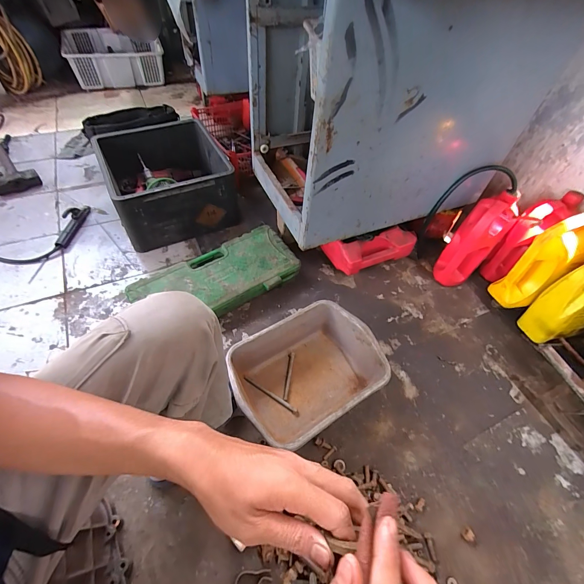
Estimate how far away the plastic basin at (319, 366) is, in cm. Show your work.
Edge pixels: (243, 414), (365, 324)
Real size ≈ 37.7 cm
Size in the image = √((365 - 243)² + (414 - 324)²) = 152 px
Focal length ≈ 310 px
Distance = focal length · real size / size in the image = 310 · 37.7 / 152 = 76.9 cm
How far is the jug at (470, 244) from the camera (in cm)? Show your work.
Edge pixels: (517, 192), (441, 285)
Real size ≈ 37.6 cm
Size in the image = √((517 - 441)² + (285 - 192)²) = 120 px
Distance = focal length · real size / size in the image = 310 · 37.6 / 120 = 97.1 cm
